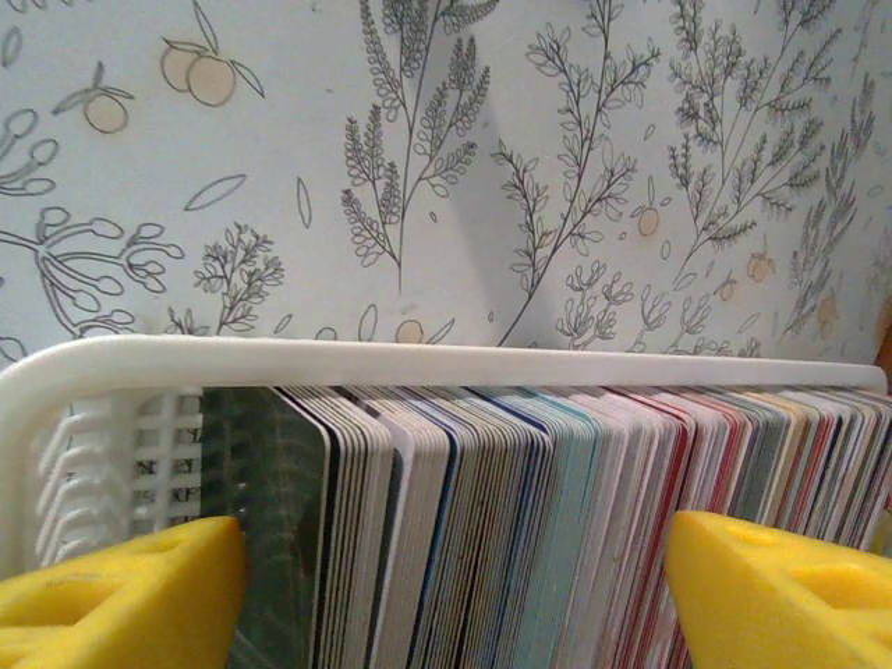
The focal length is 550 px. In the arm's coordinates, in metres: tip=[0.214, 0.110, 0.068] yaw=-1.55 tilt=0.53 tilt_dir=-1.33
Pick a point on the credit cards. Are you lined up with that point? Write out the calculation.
Credit cards: pixel (558, 517)
Spot straight below the gripper: (451, 535)
Gap right in the picture ≈ 0.024 m
Gap up in the picture ≈ -0.006 m (as if seen from straight overhead; perspective puts the point's pixel above the landing spot)
Picture right, in the arm's axes = (cos(yaw), sin(yaw)) = (cos(-1.55), sin(-1.55)) = (0.021, -1.000)
Picture up, in the arm's axes = (-sin(yaw), cos(yaw)) = (1.000, 0.021)
Move = gap right · picture right + gap up · picture up = 0.024 · (0.021, -1.000) + (-0.006) · (1.000, 0.021) = (-0.005, -0.024) m
Goal = tip + move = (0.214, 0.110) + (-0.005, -0.024) = (0.209, 0.086) m
Length of the move = √((-0.005)² + (-0.024)²) = 0.025 m
Lined up (within 0.02 m)? 0.025 ≥ 0.02, so no
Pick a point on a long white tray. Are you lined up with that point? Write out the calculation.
Long white tray: pixel (420, 360)
Spot straight below the gripper: (451, 535)
Gap right in the picture ≈ 0.004 m
Gap up in the picture ≈ 0.026 m
Picture right, in the arm's axes = (cos(yaw), sin(yaw)) = (cos(-1.55), sin(-1.55)) = (0.021, -1.000)
Picture up, in the arm's axes = (-sin(yaw), cos(yaw)) = (1.000, 0.021)
Move = gap right · picture right + gap up · picture up = 0.004 · (0.021, -1.000) + 0.026 · (1.000, 0.021) = (0.026, -0.003) m
Goal = tip + move = (0.214, 0.110) + (0.026, -0.003) = (0.240, 0.107) m
Length of the move = √(0.026² + (-0.003)²) = 0.026 m
Lined up (within 0.02 m)? 0.026 ≥ 0.02, so no
